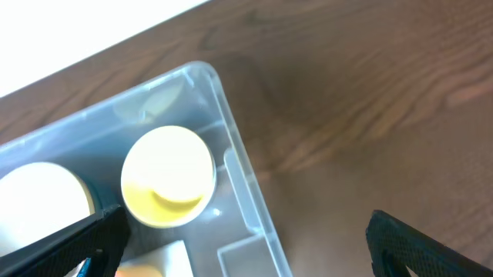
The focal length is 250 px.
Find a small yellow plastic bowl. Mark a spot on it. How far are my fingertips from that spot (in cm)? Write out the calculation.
Where the fingertips would meet: at (243, 229), depth ≈ 9.5 cm
Small yellow plastic bowl: at (168, 171), depth ≈ 34.1 cm
Forward = object depth − fingertip depth = 34.1 − 9.5 = 24.6 cm
Right of the fingertips ≈ -10.3 cm
Down from the fingertips ≈ 1.2 cm
Straight-line distance = √(forward² + right² + down²) = √(24.6² + (-10.3)² + 1.2²) = 26.7 cm
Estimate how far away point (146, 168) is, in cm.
32.6
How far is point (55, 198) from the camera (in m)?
0.344
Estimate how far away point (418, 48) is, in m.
0.354
